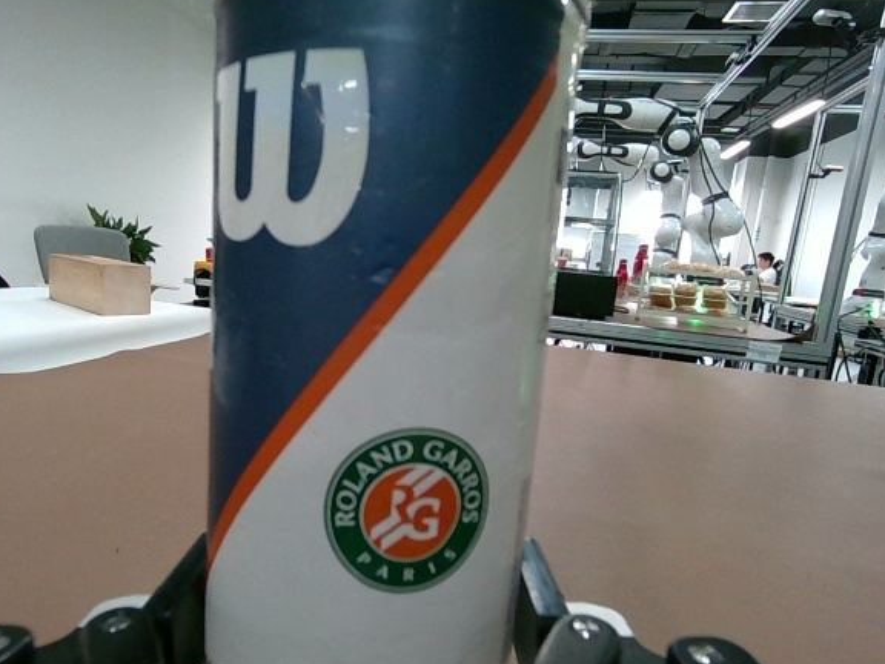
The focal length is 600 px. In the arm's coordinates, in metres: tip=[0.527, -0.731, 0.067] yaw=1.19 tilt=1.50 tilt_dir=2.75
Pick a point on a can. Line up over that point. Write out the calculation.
Can: pixel (392, 126)
Going straight down, the gripper lands: below the image
Error right in the image ~ 0.000 m
Error up in the image ~ -0.056 m, after correcting for the viewing angle (in raw pixels, the point is above the landing spot)
Image right, in the arm's axes = (cos(yaw), sin(yaw)) = (cos(1.19), sin(1.19)) = (0.372, 0.928)
Image up, in the arm's axes = (-sin(yaw), cos(yaw)) = (-0.928, 0.372)
Move = error right * image right + error up * image up = 0.000 * (0.372, 0.928) + (-0.056) * (-0.928, 0.372) = (0.052, -0.021) m
Target = tip + move = (0.527, -0.731) + (0.052, -0.021) = (0.579, -0.752) m
Distance to move = sqrt(0.052**2 + (-0.021)**2) = 0.056 m
Already lined up (within 0.02 m)? 0.056 >= 0.02, so no
